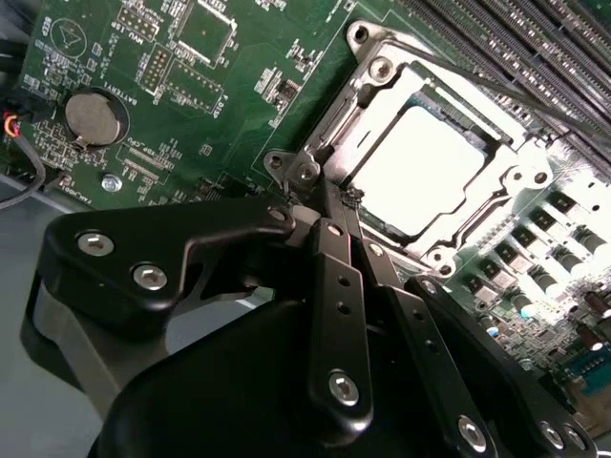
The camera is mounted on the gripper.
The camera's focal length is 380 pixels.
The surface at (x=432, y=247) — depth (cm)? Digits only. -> 16.6
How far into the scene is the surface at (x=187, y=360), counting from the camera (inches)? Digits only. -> 2.5
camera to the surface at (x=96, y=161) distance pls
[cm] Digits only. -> 15.4
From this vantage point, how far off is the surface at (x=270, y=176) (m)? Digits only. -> 0.157
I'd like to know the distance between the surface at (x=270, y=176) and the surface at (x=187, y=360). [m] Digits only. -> 0.103
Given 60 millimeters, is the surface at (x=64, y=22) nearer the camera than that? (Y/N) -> N.
